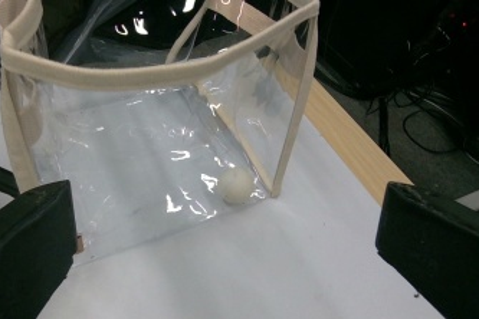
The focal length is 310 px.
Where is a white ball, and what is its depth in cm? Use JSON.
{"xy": [235, 184], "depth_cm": 35.0}
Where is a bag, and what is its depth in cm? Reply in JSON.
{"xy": [150, 122], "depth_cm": 40.8}
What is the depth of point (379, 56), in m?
1.348
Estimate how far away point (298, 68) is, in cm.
26.5
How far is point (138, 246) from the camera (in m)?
0.310
